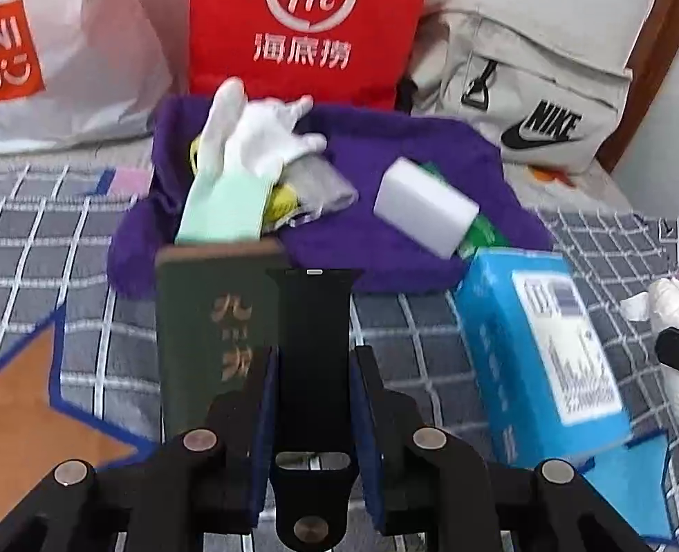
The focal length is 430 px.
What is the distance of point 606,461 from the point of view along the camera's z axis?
0.263 m

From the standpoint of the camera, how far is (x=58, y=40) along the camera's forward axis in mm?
233

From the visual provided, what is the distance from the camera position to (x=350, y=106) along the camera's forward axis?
1.376 ft

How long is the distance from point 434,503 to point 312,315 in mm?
65

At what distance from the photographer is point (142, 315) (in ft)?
0.853

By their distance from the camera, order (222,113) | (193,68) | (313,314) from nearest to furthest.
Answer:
1. (313,314)
2. (222,113)
3. (193,68)

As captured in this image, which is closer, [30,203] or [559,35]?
[30,203]

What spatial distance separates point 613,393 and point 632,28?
65.6 cm

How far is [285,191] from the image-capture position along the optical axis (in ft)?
1.064

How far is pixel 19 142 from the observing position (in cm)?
30.8

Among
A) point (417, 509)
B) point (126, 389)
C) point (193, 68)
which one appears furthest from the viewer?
point (193, 68)

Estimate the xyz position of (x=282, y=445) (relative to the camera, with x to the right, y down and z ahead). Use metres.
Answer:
(-0.014, 0.045, 0.106)

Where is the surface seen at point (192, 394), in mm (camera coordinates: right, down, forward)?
(-66, 55, 180)

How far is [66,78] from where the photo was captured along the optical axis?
26.5cm

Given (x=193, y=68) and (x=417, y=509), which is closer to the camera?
(x=417, y=509)

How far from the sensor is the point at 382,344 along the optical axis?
0.293 m

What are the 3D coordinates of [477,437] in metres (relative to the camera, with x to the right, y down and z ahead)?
(0.094, 0.109, 0.262)

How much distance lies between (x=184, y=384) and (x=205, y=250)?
8.3cm

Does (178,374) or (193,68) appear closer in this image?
(178,374)

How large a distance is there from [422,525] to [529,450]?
7.57 inches

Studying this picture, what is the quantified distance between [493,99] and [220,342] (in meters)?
0.408

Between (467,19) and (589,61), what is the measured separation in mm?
193

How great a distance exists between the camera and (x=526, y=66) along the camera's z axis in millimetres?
415
